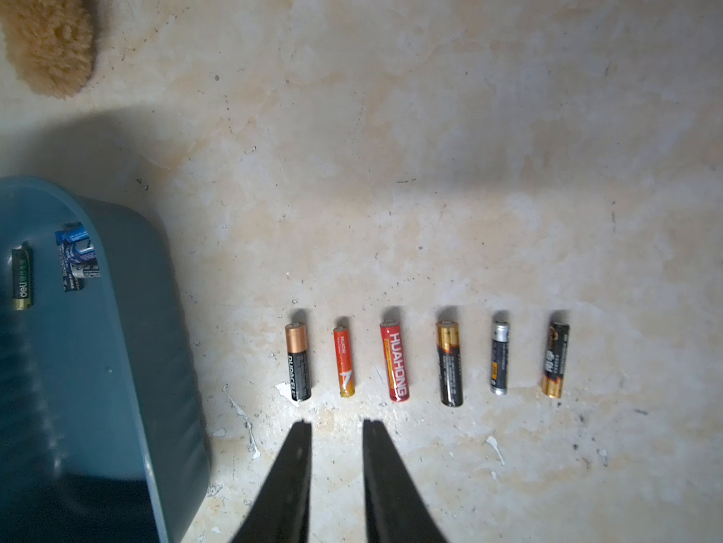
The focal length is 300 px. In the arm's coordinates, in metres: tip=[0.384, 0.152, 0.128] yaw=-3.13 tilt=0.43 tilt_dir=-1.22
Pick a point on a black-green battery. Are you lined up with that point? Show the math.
Black-green battery: pixel (21, 255)
Where the gripper would land: (356, 336)
Error right in the image ≈ -0.252 m
Error up in the image ≈ 0.050 m
Image right, in the arm's axes = (cos(yaw), sin(yaw)) = (cos(-3.13), sin(-3.13)) = (-1.000, -0.012)
Image up, in the arm's axes = (-sin(yaw), cos(yaw)) = (0.012, -1.000)
Move = error right × image right + error up × image up = -0.252 × (-1.000, -0.012) + 0.050 × (0.012, -1.000) = (0.253, -0.047) m
Target = tip + move = (0.384, 0.152) + (0.253, -0.047) = (0.637, 0.105) m
Distance to move = √(0.253² + (-0.047)²) = 0.257 m
Lined up (within 0.02 m)? 0.257 ≥ 0.02, so no
